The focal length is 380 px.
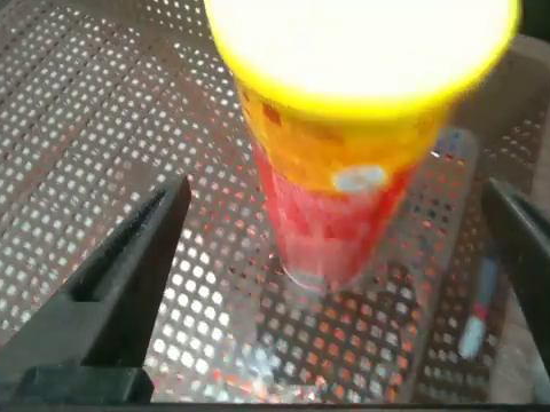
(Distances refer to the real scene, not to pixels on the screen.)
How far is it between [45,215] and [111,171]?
2.39 inches

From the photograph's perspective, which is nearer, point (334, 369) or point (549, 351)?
point (549, 351)

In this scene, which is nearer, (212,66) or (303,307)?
(303,307)

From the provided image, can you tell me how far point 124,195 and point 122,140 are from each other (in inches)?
2.03

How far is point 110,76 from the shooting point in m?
0.360

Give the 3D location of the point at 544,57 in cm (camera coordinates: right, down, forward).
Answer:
(18.5, -10.2, 24.4)

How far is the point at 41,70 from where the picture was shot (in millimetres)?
367

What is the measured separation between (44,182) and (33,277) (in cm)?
7.9

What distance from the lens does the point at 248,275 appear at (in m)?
0.286

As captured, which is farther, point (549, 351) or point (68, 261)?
point (68, 261)

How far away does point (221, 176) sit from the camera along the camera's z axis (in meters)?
0.321

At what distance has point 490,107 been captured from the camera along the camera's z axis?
280 mm

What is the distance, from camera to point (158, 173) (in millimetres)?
321

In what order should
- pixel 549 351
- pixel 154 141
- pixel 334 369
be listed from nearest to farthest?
pixel 549 351
pixel 334 369
pixel 154 141

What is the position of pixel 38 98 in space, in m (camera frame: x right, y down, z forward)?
(-0.210, -0.095, 0.355)

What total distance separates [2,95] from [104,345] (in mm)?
372

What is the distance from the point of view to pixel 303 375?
10.08 inches

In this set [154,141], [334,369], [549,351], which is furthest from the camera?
[154,141]

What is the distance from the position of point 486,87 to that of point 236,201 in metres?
0.213

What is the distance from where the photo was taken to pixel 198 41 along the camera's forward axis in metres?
0.360

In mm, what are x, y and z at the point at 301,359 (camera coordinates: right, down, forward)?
(19, 106, 260)

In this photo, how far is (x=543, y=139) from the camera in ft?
0.722

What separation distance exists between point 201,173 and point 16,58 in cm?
21.6
